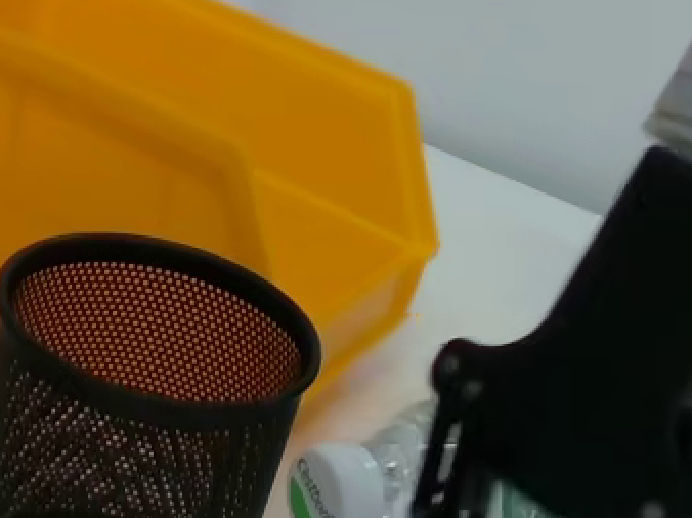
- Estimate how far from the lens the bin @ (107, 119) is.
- 408 millimeters
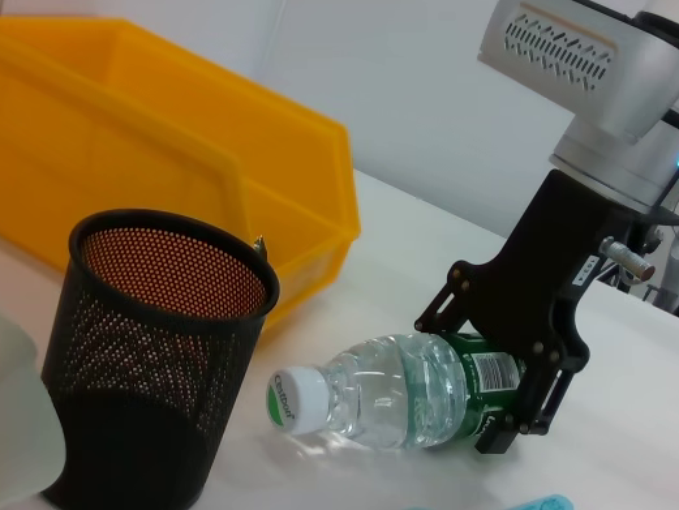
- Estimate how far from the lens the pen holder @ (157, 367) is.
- 287 millimeters
